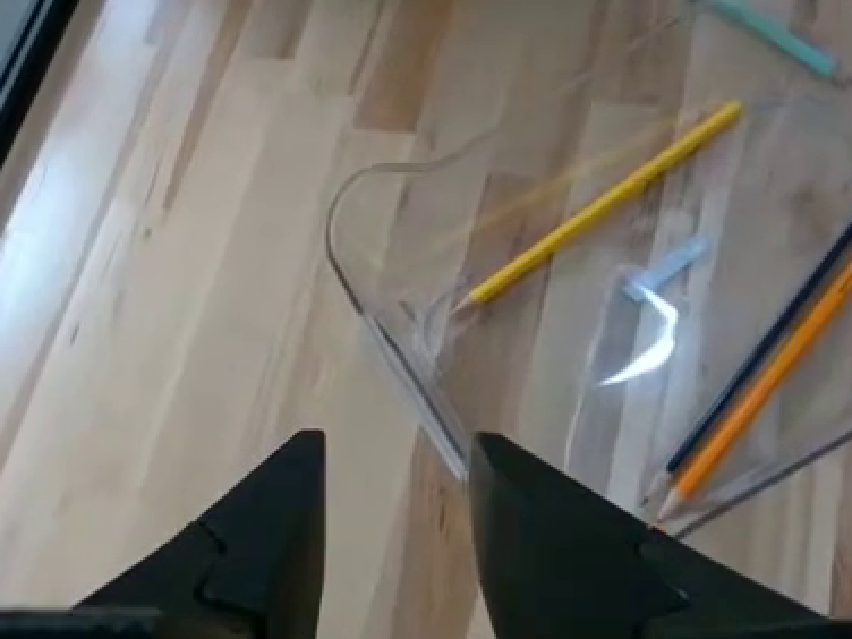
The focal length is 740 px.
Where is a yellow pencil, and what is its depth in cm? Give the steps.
Position in the image: (633, 186)
Endpoints: (462, 310), (742, 105)
Span in the image = √((742 - 462)² + (310 - 105)²) = 347 px
True span ≈ 17.3 cm
Depth = focal length × true span / span in the image = 740 × 17.3 / 347 = 36.9 cm
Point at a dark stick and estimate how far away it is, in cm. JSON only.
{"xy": [814, 282], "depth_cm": 32.7}
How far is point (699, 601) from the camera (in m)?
0.061
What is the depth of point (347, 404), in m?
0.369
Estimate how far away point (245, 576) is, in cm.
6.4
